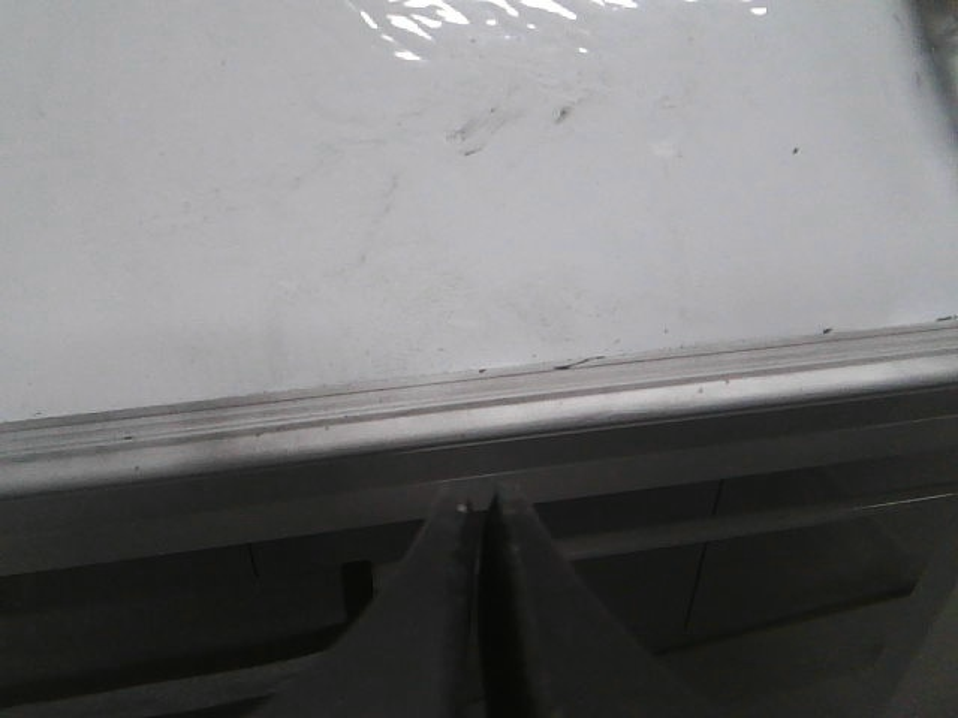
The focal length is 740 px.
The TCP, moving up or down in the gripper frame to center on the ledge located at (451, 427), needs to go 2.2cm down.
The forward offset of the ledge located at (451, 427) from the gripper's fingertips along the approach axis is 7.8cm.
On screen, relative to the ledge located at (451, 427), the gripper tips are lower.
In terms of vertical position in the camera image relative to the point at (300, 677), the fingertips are further up.
